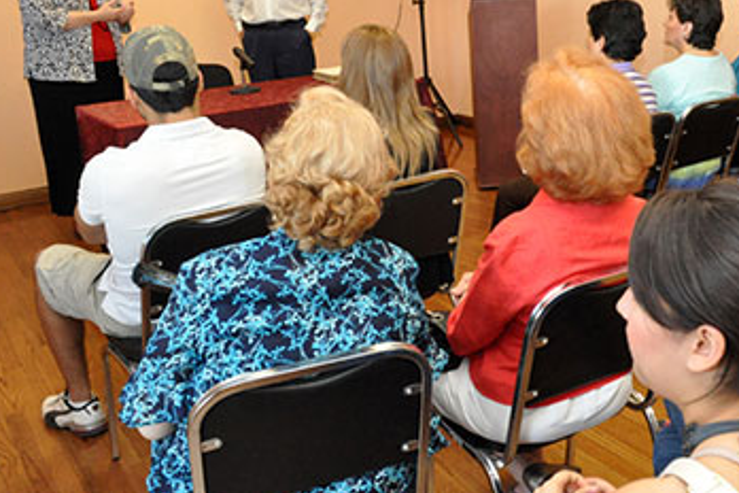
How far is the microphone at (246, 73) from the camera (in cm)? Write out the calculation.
Opposite edges: (239, 46), (241, 94)
Actual size across the view ~ 21.2 cm
Size in the image = sqrt((241 - 239)**2 + (94 - 46)**2) = 48 px
Focal length ~ 870 px
Depth = focal length * actual size / size in the image = 870 * 21.2 / 48 = 384.2 cm
